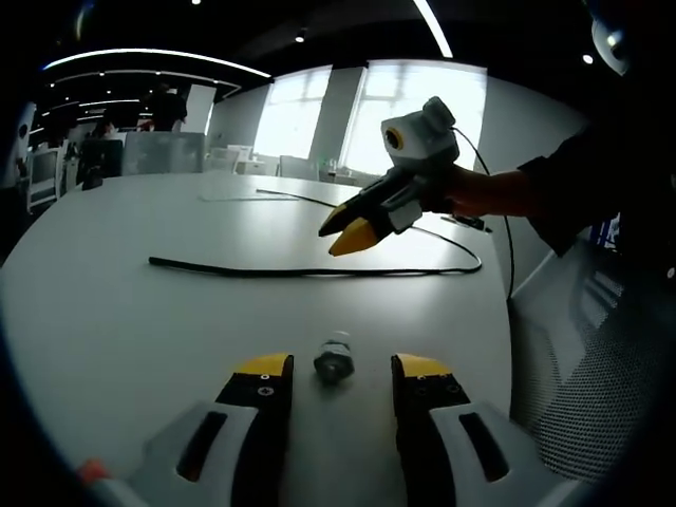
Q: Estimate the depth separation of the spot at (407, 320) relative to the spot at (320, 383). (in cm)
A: Approximately 8.2 cm.
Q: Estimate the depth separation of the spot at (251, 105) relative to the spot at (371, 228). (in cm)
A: Approximately 400.9 cm.
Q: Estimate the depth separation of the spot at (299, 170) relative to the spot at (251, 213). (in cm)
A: Approximately 154.3 cm.
